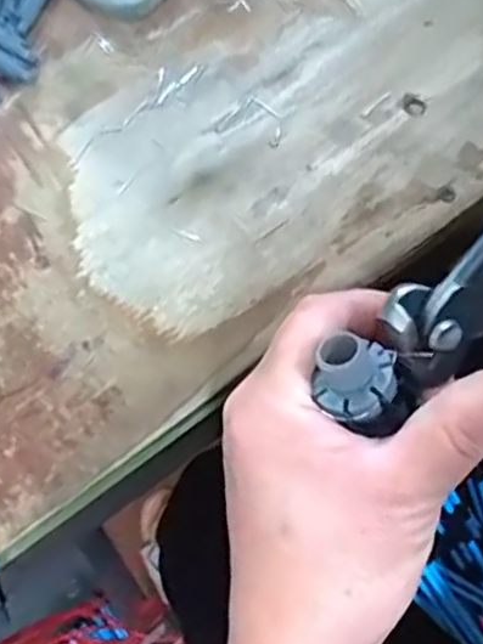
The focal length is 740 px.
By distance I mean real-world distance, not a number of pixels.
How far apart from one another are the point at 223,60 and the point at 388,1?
0.296ft

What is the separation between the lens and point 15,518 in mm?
296

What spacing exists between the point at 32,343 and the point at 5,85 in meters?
0.148

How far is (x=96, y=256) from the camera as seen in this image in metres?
0.337

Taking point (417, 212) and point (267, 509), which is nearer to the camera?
point (267, 509)

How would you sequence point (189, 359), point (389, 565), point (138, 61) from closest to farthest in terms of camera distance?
point (389, 565) < point (189, 359) < point (138, 61)

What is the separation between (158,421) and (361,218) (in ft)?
0.408

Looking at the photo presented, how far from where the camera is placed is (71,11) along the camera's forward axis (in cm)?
40.1

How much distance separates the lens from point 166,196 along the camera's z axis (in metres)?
0.345

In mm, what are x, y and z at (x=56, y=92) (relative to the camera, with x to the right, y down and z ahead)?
(-93, -116, 380)

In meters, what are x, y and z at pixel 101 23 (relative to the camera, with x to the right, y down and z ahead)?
(-0.074, -0.158, 0.396)

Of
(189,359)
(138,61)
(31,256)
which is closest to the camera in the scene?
(189,359)

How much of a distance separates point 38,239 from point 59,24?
0.430ft

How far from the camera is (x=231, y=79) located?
366mm

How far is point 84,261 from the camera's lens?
0.337 m

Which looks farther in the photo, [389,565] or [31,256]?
[31,256]

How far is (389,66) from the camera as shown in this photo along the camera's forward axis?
1.160 feet

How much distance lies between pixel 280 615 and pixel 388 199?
0.195m

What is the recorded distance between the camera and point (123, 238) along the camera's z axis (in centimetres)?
33.9

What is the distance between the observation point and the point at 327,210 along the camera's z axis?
0.329m

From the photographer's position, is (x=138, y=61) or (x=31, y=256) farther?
(x=138, y=61)

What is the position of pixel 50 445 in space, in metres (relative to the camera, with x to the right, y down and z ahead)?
(-0.076, 0.049, 0.305)

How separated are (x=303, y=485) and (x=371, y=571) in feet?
0.092
